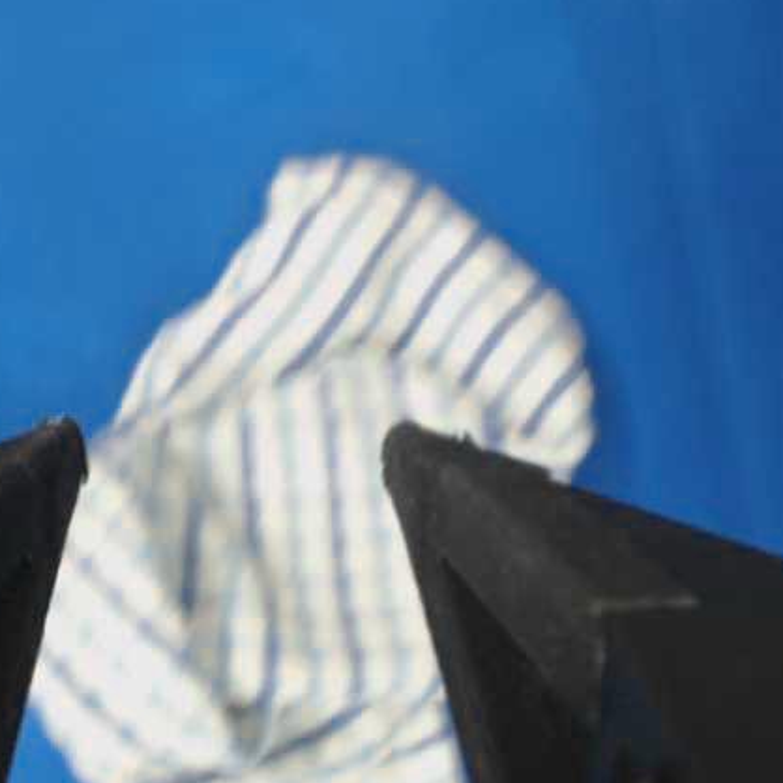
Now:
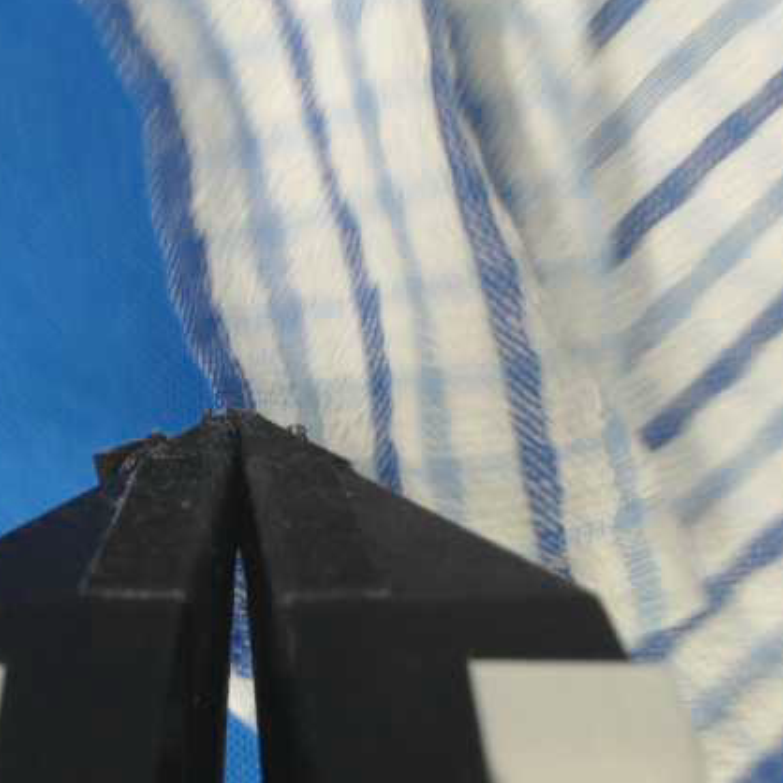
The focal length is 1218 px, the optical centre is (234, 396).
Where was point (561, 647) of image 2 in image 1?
on the gripper
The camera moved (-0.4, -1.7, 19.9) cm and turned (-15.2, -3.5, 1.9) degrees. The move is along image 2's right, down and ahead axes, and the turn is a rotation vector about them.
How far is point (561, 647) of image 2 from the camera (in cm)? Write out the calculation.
Same point in image 1: it moves with the camera, so can't triangulate
Depth ~ 8.2 cm
